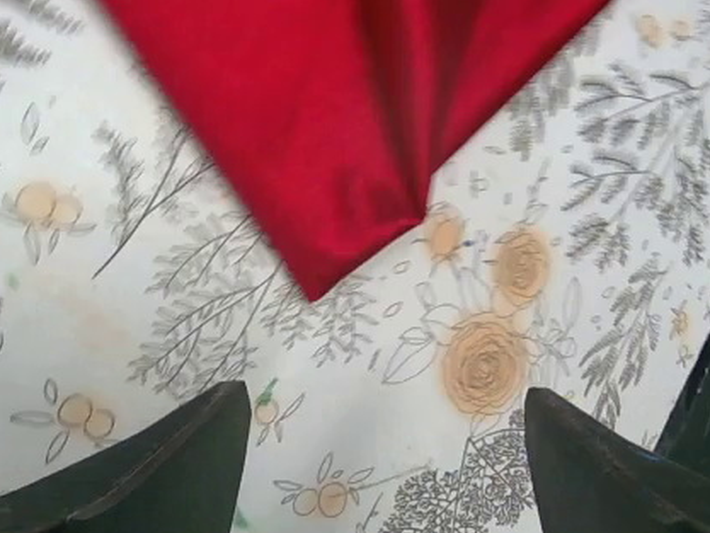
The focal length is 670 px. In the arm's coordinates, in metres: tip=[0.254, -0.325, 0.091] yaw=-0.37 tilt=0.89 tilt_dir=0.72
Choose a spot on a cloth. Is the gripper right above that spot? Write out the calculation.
Cloth: at (332, 45)
Spot straight below the gripper: (263, 347)
Error right in the image ≈ 0.024 m
Error up in the image ≈ 0.099 m
Image right, in the arm's axes = (cos(yaw), sin(yaw)) = (cos(-0.37), sin(-0.37)) = (0.932, -0.362)
Image up, in the arm's axes = (-sin(yaw), cos(yaw)) = (0.362, 0.932)
Move = error right · image right + error up · image up = 0.024 · (0.932, -0.362) + 0.099 · (0.362, 0.932) = (0.058, 0.084) m
Goal = tip + move = (0.254, -0.325) + (0.058, 0.084) = (0.312, -0.241) m
Length of the move = √(0.058² + 0.084²) = 0.102 m
Lined up (within 0.02 m)? 0.102 ≥ 0.02, so no
